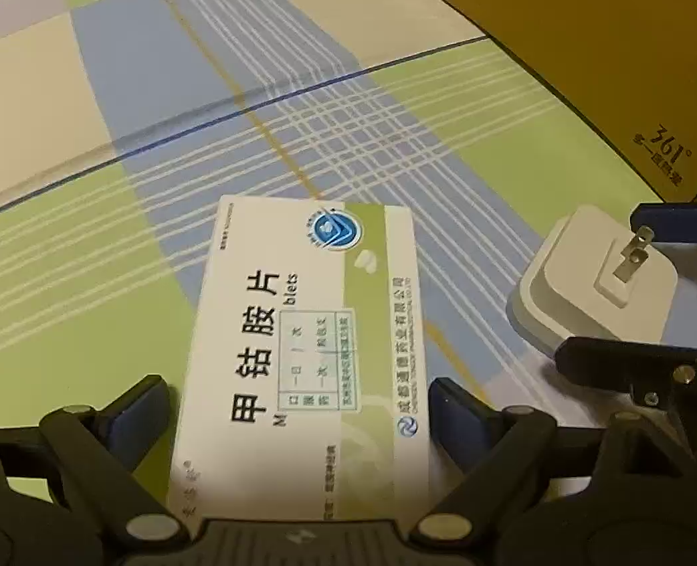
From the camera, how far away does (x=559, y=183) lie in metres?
0.244

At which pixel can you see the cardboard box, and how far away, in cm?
(577,5), 23.7 cm

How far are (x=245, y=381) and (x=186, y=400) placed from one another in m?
0.018

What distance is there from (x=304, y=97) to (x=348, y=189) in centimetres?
6.9

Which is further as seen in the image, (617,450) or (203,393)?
(203,393)

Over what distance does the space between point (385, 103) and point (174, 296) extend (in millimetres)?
155

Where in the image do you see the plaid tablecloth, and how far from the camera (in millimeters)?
(9,172), 204 millimeters

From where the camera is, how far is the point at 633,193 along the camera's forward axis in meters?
0.249

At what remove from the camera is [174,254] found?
0.636ft

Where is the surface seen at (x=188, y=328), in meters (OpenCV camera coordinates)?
(-0.059, 0.017, 0.178)

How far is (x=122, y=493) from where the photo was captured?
0.217ft

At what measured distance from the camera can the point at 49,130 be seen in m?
0.221

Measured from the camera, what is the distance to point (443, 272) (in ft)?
0.669

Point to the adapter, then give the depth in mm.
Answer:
[569, 265], 175 mm

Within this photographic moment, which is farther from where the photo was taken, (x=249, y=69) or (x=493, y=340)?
(x=249, y=69)

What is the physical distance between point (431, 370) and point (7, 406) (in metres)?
0.159

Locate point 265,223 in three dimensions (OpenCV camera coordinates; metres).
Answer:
(-0.029, -0.021, 0.173)

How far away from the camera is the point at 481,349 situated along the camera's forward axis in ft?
0.613

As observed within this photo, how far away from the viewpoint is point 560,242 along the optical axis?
18.1cm

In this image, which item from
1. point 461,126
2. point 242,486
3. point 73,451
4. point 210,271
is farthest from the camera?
point 461,126
